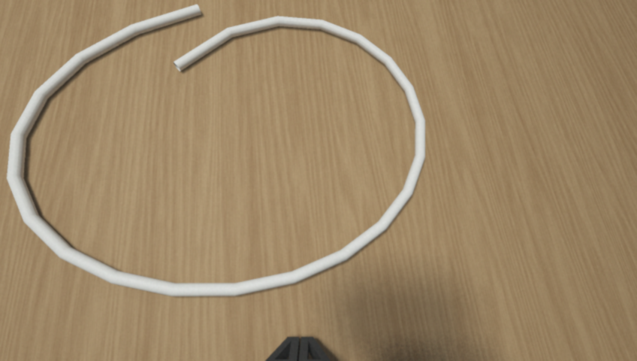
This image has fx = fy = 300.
Looking at the spot at pixel (432,34) and the spot at pixel (69,278), the camera sits closer to the spot at pixel (69,278).
The spot at pixel (536,174) appears at a camera distance of 158 millimetres.
distance from the spot at pixel (519,143) to the spot at pixel (84,48) is roughly 234 millimetres
Of the spot at pixel (129,201) and the spot at pixel (84,48), the camera is farther from the spot at pixel (84,48).
